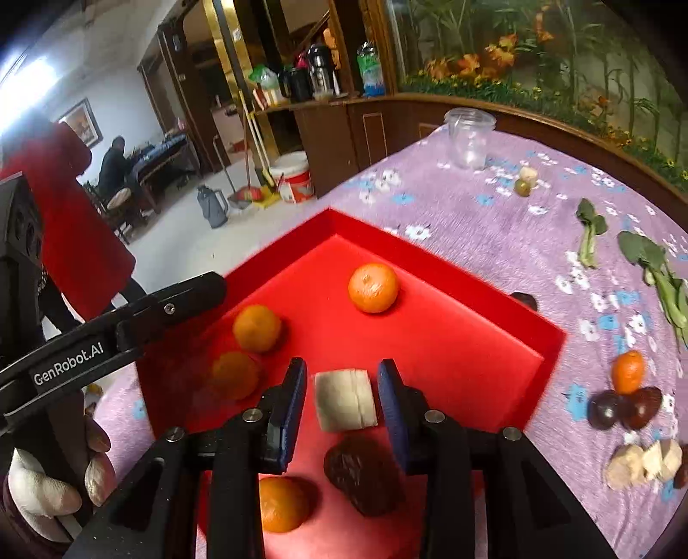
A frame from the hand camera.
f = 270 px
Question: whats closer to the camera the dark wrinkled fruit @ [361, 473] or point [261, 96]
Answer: The dark wrinkled fruit @ [361, 473]

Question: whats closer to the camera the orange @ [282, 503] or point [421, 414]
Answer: Point [421, 414]

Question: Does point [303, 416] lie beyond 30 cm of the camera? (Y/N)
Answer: N

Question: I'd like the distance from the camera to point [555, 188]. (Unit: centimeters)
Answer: 27.5 cm

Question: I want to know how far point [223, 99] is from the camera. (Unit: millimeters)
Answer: 3342 mm

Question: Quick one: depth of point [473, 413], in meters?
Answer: 0.137 m

